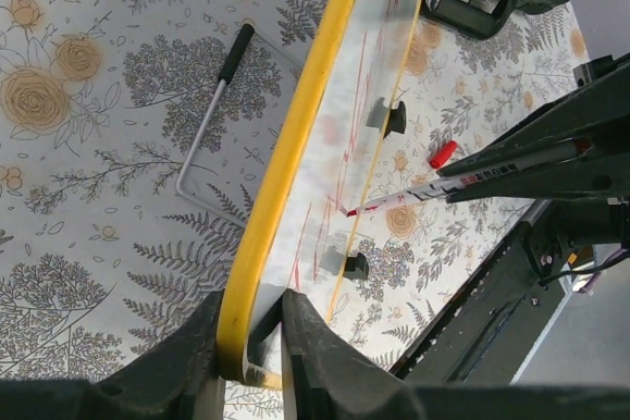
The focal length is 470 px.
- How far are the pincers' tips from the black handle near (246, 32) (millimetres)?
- roughly 288 millimetres
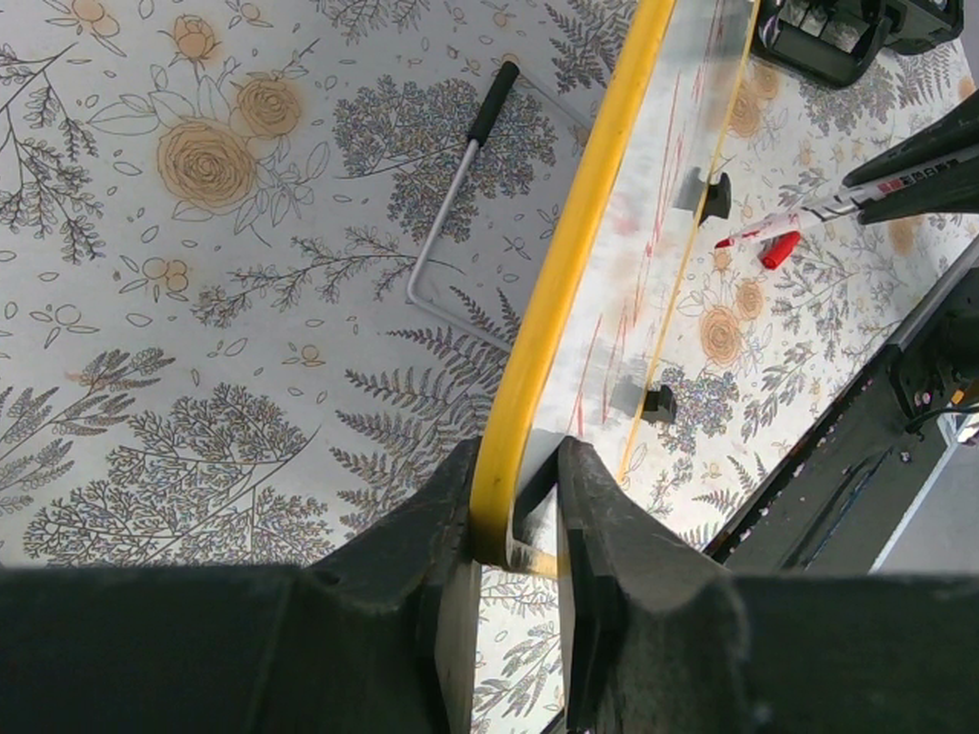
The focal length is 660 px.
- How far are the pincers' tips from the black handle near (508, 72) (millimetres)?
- roughly 287 millimetres
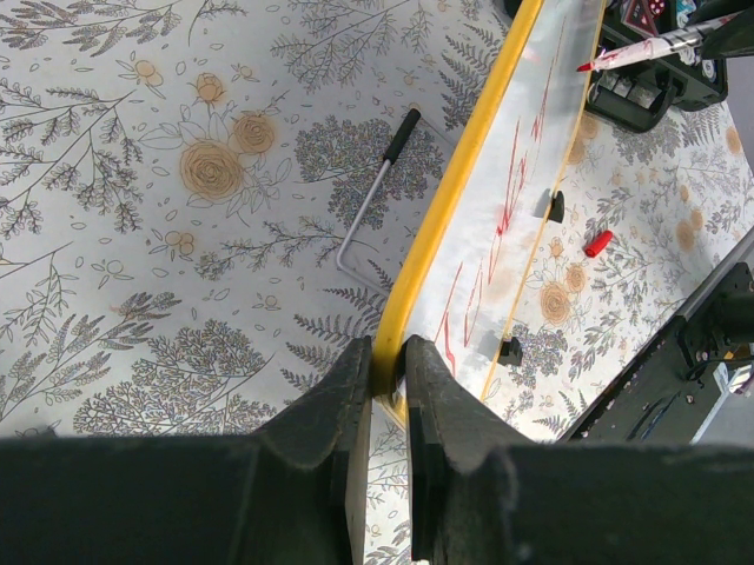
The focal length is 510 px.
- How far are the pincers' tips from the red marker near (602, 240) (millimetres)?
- roughly 434 millimetres
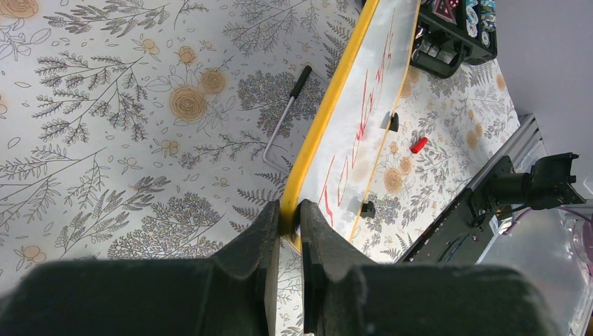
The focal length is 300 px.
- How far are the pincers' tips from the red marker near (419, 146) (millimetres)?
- roughly 427 millimetres
